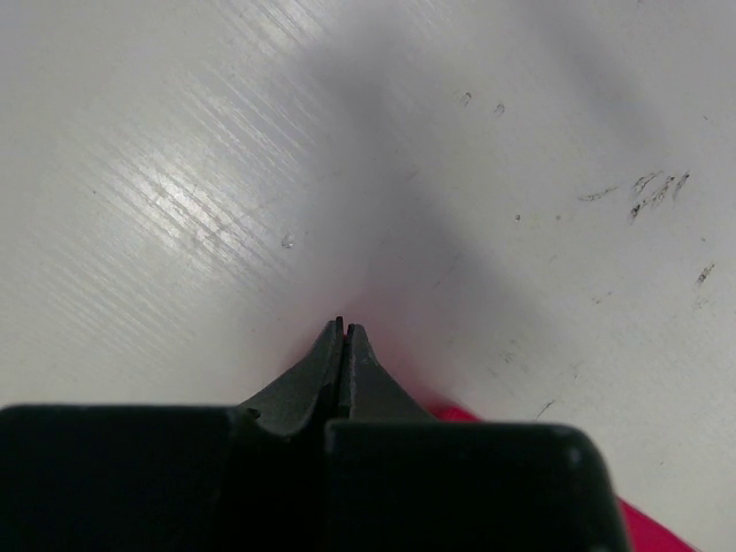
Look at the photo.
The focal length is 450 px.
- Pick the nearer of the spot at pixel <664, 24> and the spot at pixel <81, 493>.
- the spot at pixel <81, 493>
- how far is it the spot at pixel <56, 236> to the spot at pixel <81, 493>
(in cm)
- roughly 16.5 cm
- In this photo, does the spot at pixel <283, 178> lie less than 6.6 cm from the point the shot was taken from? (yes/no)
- no
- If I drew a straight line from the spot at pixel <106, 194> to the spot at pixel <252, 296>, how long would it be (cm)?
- roughly 6.3 cm
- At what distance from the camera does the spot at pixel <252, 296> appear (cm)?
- roughly 17.8 cm
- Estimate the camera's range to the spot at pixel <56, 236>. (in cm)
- roughly 16.2 cm
